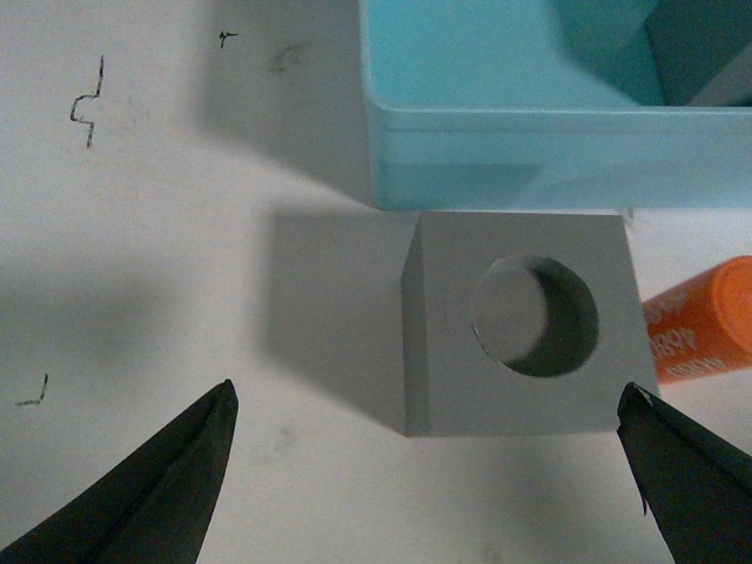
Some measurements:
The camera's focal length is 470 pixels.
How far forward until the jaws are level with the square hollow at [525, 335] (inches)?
3.0 inches
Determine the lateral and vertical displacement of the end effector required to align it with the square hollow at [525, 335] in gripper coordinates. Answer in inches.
Right 2.0 inches, down 1.6 inches
